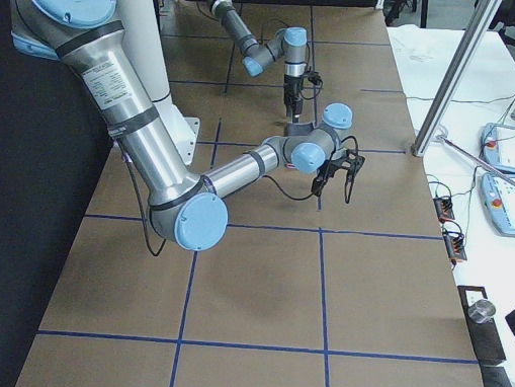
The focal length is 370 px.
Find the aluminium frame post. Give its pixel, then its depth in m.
(481, 19), 1.026 m
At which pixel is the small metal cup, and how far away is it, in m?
(483, 311), 1.084 m
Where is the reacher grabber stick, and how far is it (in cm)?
(441, 134), 165.5 cm
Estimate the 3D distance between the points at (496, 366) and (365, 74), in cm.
134.9
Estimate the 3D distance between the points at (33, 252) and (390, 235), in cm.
112.9
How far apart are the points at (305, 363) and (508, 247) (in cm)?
89.1
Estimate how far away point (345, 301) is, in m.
1.092
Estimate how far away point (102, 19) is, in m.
0.545
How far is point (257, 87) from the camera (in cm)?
169.9
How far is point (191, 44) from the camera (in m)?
1.915
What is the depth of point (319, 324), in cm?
105.3
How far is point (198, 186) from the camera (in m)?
0.714
